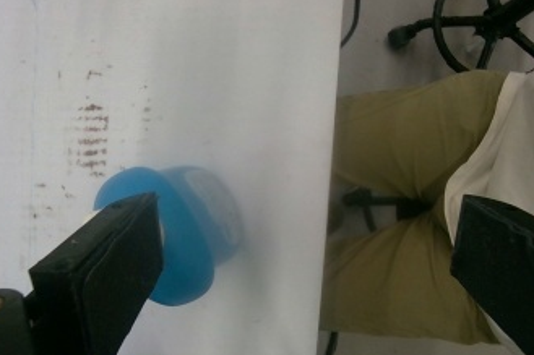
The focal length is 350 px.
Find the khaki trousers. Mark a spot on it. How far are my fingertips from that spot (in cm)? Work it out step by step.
Where the fingertips would meet: pixel (301, 208), depth ≈ 11.4 cm
Khaki trousers: pixel (411, 132), depth ≈ 45.8 cm
Ahead = object depth - fingertip depth = 45.8 - 11.4 = 34.4 cm
Right of the fingertips ≈ 17.2 cm
Down from the fingertips ≈ -7.7 cm
Distance = √(ahead² + right² + down²) = √(34.4² + 17.2² + (-7.7)²) = 39.2 cm
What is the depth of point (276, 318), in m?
0.353
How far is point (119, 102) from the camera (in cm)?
35.0
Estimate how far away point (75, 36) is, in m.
0.349
